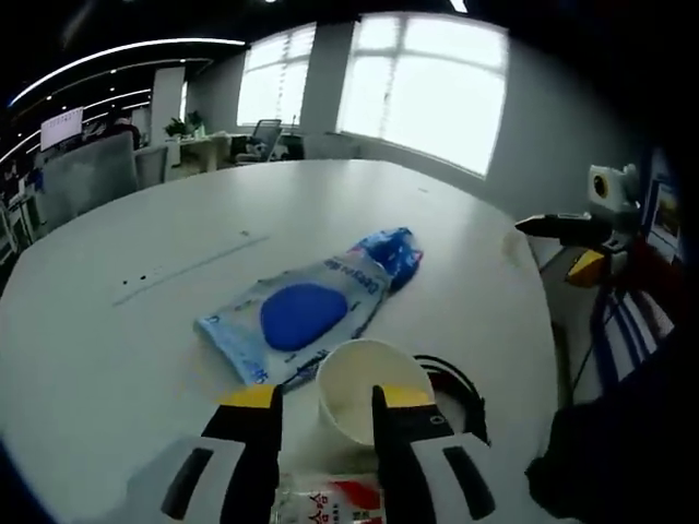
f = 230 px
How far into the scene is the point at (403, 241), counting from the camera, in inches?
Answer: 14.5 inches.
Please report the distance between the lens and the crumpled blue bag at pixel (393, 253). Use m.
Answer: 0.347 metres.
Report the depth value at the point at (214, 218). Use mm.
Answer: 417 millimetres.
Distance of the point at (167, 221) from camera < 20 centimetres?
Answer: No.
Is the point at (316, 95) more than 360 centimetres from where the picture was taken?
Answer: No.
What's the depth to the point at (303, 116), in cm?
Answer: 243.0 centimetres.
